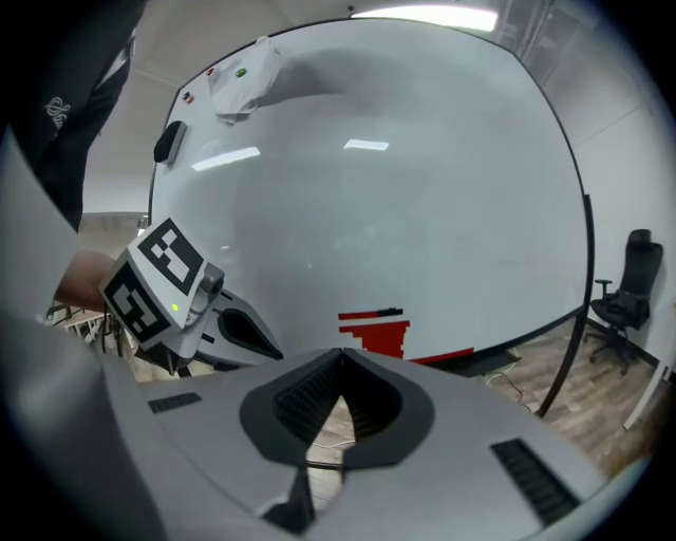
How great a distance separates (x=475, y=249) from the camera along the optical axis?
19.5cm

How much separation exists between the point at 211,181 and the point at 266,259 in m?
0.20

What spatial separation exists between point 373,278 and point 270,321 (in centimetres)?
17.7

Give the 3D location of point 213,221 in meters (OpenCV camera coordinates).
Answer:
(-0.225, -0.086, 0.233)

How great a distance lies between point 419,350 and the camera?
222 mm

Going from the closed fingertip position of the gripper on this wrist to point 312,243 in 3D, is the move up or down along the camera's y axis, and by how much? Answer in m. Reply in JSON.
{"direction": "up", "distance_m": 0.090}

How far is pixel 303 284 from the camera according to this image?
22.8 cm

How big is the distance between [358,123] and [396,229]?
0.18 meters

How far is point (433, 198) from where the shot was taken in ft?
0.64

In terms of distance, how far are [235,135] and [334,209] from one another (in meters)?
0.25

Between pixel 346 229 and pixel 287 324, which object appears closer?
pixel 346 229

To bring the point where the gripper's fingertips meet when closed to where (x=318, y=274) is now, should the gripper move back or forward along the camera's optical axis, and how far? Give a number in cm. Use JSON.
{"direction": "forward", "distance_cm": 11.8}

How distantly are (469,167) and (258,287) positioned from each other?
38.3 centimetres

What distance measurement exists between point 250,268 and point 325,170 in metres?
0.19

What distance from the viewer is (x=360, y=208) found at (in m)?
0.21

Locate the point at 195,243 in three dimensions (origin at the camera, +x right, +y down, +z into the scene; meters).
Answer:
(-0.279, -0.051, 0.243)

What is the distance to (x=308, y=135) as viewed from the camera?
20.0cm

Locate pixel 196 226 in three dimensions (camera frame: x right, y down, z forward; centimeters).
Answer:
(-27.5, -8.3, 23.8)

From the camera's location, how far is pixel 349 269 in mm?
219

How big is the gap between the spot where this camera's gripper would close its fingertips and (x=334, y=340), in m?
0.14

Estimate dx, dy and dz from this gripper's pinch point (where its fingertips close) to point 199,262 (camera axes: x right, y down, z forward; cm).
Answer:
(-12.5, -6.0, 1.3)

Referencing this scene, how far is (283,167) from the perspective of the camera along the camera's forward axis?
0.689 feet

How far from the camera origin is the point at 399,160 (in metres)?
0.19

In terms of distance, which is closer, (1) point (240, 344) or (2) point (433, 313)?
(1) point (240, 344)
